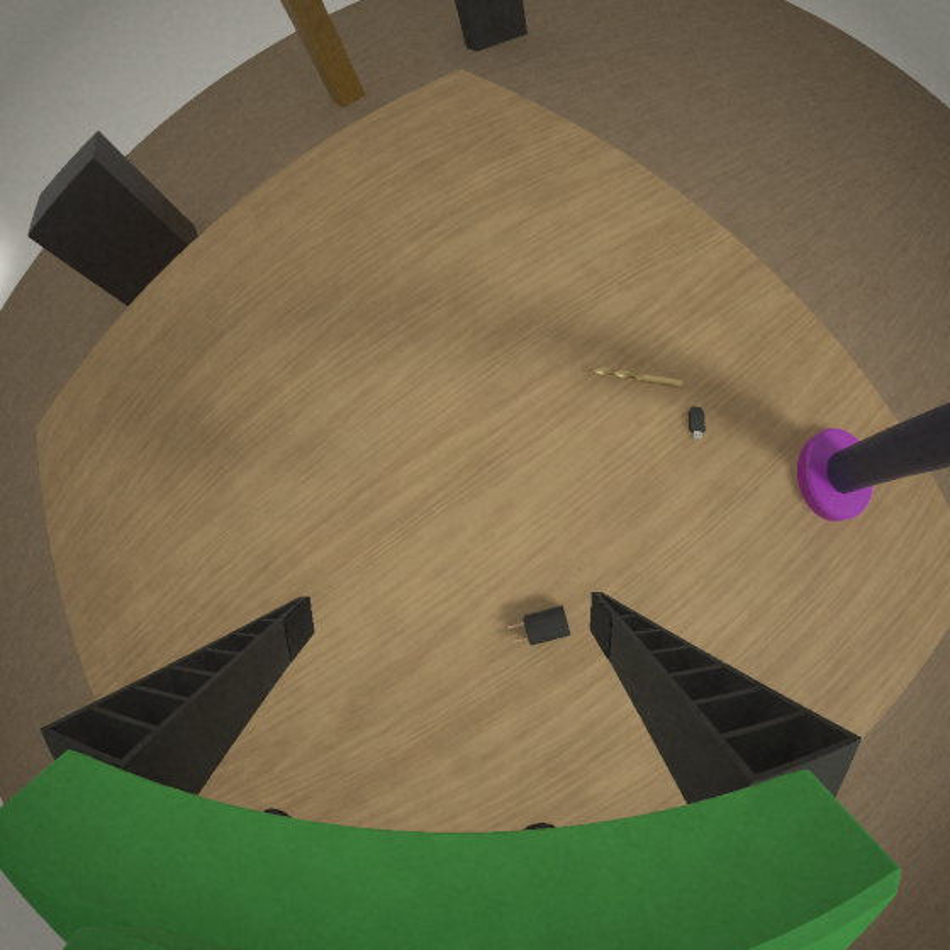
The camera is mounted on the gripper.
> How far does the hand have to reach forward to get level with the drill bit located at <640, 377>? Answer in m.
Approx. 0.254 metres
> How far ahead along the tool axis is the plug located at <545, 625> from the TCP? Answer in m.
Approx. 0.186 metres
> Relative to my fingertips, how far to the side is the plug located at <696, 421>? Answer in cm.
Right by 21.4 centimetres
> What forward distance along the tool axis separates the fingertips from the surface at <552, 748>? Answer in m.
Approx. 0.174 metres
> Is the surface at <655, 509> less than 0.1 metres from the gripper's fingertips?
No
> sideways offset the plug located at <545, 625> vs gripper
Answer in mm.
Right by 67 millimetres
